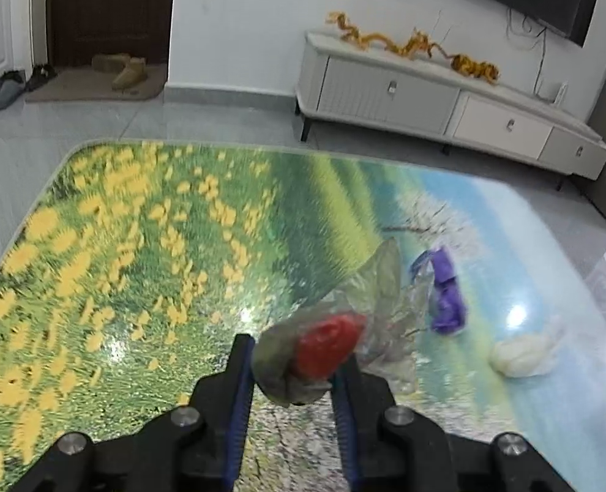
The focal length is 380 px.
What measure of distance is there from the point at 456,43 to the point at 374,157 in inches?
29.13

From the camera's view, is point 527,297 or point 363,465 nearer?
point 363,465

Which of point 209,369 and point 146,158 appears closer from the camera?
point 209,369

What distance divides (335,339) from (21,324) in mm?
229

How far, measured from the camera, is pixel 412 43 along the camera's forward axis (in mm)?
1416

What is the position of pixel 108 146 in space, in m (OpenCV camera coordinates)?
(-0.220, -0.113, 0.375)

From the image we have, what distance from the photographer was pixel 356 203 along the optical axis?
1.222 feet

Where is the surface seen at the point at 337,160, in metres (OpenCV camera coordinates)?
(0.040, -0.099, 0.429)

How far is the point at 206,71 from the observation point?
1543 millimetres

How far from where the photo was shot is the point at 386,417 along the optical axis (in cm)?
7.3

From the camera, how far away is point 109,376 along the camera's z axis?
0.633 feet

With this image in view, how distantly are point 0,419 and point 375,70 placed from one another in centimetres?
147.9

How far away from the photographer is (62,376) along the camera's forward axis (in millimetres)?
183

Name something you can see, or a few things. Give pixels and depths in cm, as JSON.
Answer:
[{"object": "red scrap", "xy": [329, 345], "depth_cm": 9.0}]

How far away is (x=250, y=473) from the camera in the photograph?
170 mm

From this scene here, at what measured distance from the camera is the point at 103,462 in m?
0.061

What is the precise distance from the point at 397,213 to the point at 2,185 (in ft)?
4.195
